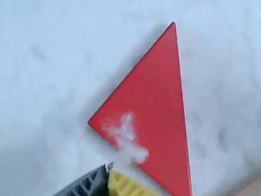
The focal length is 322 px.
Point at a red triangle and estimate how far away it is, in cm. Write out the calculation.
Location: (151, 121)
Edge pixels: (89, 125), (184, 116)
Apparent size = sqrt((184 - 89)^2 + (125 - 116)^2) = 95 px
Physical size: about 4.9 cm
Distance = focal length * physical size / apparent size = 322 * 4.9 / 95 = 16.6 cm
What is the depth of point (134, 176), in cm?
17.0
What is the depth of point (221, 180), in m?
0.172
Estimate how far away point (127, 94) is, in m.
0.167
